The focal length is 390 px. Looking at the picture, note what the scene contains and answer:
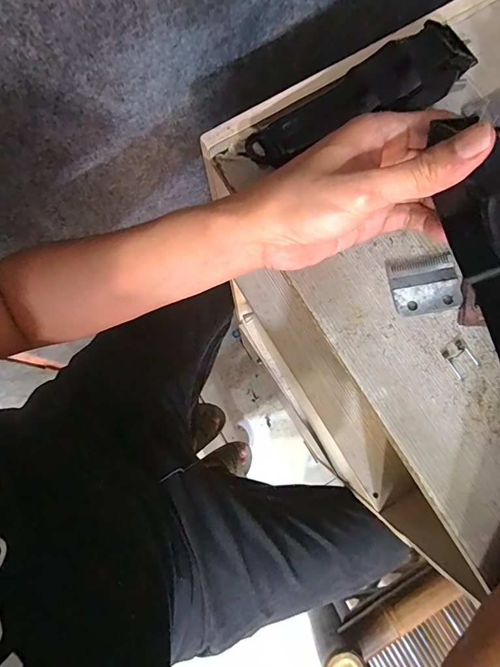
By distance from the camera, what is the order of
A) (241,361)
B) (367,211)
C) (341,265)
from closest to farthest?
(367,211), (341,265), (241,361)

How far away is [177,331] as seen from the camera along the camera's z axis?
0.654 meters

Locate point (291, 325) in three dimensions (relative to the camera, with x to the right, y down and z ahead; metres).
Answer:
(0.059, -0.011, 0.552)

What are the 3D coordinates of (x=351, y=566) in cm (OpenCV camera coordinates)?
(14.7, 33.8, 56.7)

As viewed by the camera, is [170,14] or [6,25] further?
[170,14]

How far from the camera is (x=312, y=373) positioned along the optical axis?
54.1 centimetres

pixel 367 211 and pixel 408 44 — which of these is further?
pixel 408 44

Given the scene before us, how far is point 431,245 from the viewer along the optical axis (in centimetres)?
28.3

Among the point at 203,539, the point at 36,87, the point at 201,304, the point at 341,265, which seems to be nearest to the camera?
the point at 341,265

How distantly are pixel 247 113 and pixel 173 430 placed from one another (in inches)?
16.81

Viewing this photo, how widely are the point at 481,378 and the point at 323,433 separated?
1.687ft

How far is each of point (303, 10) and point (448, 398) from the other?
0.424 meters

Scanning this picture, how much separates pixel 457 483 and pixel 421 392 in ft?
0.200

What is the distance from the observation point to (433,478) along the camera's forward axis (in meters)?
0.253

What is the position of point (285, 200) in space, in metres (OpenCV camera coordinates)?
(0.020, -0.075, 0.219)

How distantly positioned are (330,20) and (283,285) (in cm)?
31.2

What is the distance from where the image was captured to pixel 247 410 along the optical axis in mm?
1150

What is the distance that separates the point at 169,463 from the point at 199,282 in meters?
0.331

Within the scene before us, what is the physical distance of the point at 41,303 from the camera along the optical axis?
32.2 centimetres

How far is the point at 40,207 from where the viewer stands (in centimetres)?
45.2

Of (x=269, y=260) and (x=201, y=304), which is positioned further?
(x=201, y=304)

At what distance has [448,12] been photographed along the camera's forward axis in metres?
0.307

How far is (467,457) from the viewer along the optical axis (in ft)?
0.836
